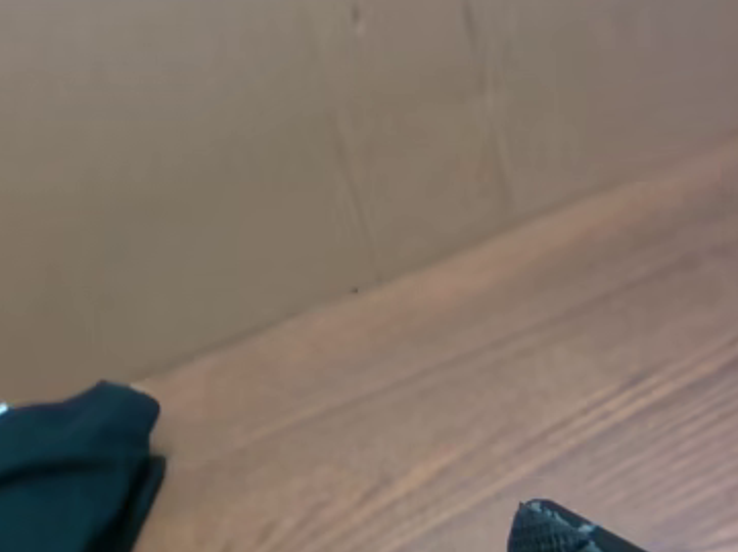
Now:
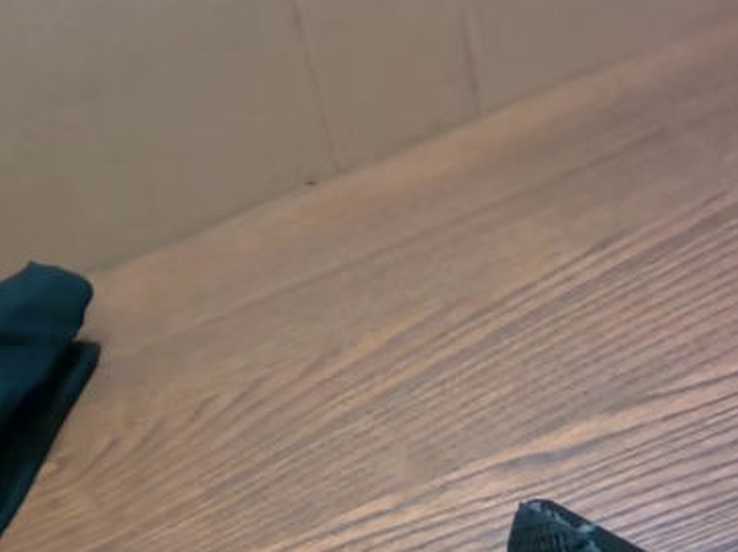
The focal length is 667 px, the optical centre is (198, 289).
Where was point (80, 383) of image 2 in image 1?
[150, 498]
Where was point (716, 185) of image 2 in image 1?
out of view
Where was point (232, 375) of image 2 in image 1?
[292, 497]
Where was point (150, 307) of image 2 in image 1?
[209, 417]
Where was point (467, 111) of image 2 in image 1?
[500, 222]
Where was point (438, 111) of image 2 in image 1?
[473, 223]
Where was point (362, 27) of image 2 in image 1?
[401, 151]
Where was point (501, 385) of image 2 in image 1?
hidden
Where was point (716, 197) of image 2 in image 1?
out of view
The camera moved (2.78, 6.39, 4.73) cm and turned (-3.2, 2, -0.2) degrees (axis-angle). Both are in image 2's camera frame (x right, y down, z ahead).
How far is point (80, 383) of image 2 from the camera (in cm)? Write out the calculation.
Match in image 1: (150, 498)
Lens distortion: small
With the camera's turn undone = (150, 498) rotated by (3.2, -2, 0.2) degrees = (127, 458)
Disparity in y = 458 - 383 = 75 px
Pixels from centre = 458 - 289 = 169 px
Depth = (focal length · move down - pixels from centre · move ahead) / disparity = (667 · 6.39 - 169 · 4.73) / 75 = (4262.13 - 799.37) / 75 = 3462.76 / 75 = 46.2 cm
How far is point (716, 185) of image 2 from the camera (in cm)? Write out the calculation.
Match in image 1: out of view, so can't triangulate
Depth ≈ 41.1 cm
